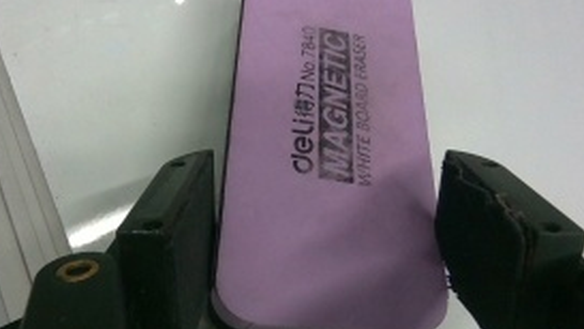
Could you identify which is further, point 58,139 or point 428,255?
point 58,139

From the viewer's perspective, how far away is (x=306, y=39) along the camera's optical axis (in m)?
0.116

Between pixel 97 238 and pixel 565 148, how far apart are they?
0.519 feet

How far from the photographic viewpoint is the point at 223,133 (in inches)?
5.45

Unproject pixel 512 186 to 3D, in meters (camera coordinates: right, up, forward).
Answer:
(0.039, -0.004, 0.083)

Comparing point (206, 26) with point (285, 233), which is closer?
point (285, 233)

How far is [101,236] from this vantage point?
0.386ft

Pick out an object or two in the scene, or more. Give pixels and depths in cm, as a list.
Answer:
- eraser (328,129): 10.3 cm

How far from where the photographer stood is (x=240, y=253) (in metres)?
0.088

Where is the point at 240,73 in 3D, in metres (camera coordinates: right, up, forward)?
(-0.012, 0.020, 0.104)

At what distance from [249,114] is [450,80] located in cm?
9.7

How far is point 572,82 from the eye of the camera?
0.601 ft

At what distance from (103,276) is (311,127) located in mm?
54

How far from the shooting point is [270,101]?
103mm

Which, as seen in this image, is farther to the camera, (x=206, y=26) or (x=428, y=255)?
(x=206, y=26)

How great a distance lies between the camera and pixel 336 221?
95mm

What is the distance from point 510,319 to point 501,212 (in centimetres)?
1.7

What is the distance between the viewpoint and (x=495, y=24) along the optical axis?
0.187m
